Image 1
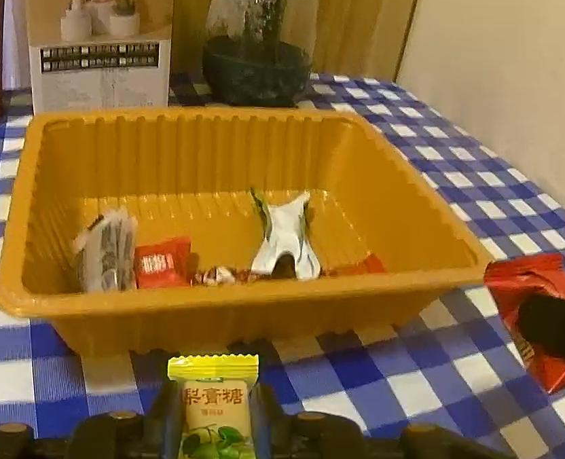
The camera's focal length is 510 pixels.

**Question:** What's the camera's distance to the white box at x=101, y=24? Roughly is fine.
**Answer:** Approximately 41 cm.

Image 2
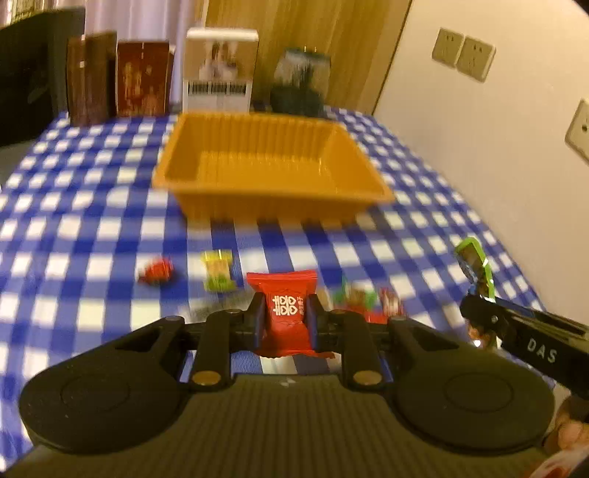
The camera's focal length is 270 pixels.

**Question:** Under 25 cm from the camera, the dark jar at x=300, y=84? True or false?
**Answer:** false

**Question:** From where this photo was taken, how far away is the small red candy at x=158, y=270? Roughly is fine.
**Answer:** 23 cm.

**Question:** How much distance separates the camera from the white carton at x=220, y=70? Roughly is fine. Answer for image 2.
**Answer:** About 43 cm.

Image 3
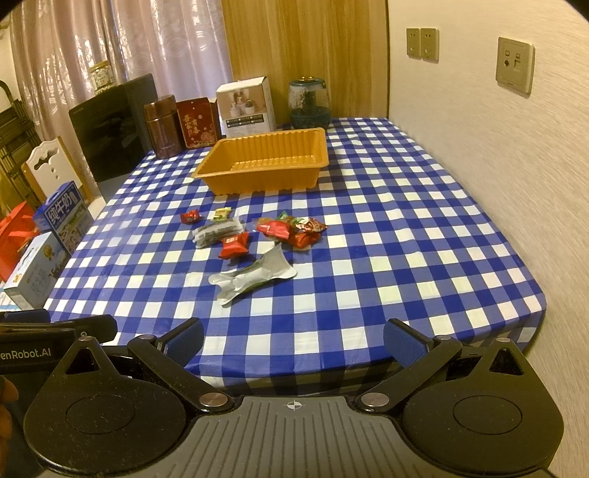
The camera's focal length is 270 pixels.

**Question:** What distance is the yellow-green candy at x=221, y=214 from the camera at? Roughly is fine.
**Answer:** About 50 cm from the camera.

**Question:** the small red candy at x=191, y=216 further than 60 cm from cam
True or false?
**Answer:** false

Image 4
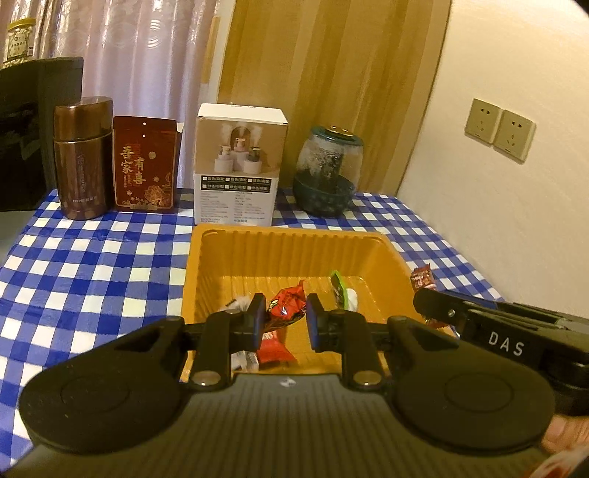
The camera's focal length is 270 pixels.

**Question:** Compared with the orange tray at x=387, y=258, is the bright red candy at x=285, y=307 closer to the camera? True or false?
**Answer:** true

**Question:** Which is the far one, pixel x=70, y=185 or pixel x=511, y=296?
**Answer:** The more distant is pixel x=511, y=296.

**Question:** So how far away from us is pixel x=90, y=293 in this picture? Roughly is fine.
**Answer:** 27 cm.

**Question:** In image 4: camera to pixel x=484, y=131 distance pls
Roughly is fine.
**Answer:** It's about 45 cm away.

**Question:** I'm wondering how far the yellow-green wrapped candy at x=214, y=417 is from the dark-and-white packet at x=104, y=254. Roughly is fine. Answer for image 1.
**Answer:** Somewhere around 16 cm.

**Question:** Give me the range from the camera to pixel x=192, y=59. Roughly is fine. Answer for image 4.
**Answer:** I'd estimate 104 cm.

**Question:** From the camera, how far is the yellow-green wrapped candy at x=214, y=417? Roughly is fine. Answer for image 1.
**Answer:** It's about 14 cm away.

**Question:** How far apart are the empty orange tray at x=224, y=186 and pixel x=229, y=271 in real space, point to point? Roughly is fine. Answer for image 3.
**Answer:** I'd say 22 cm.

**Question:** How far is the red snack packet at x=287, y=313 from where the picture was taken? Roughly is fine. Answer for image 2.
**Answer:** 14 cm, roughly.

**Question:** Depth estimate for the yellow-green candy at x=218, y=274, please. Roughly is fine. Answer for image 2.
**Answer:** About 26 cm from the camera.

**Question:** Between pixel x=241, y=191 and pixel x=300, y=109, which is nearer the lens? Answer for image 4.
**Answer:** It looks like pixel x=241, y=191 is nearer.

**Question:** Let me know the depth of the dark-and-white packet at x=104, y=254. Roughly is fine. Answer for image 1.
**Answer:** About 27 cm from the camera.

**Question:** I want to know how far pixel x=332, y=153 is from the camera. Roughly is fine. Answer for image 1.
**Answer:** That's 43 cm.

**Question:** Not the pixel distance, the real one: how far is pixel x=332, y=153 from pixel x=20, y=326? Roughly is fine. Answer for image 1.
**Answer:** Roughly 29 cm.

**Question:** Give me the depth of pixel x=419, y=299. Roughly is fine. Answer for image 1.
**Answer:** Close to 30 cm.

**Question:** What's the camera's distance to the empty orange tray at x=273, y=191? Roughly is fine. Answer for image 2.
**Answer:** Approximately 27 cm.

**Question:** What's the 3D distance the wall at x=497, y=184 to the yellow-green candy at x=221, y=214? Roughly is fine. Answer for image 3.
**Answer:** Looks like 52 cm.

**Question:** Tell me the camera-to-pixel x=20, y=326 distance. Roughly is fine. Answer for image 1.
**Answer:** Depth: 26 cm.

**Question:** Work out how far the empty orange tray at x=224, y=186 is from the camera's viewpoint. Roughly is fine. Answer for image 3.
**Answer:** 54 cm from the camera.

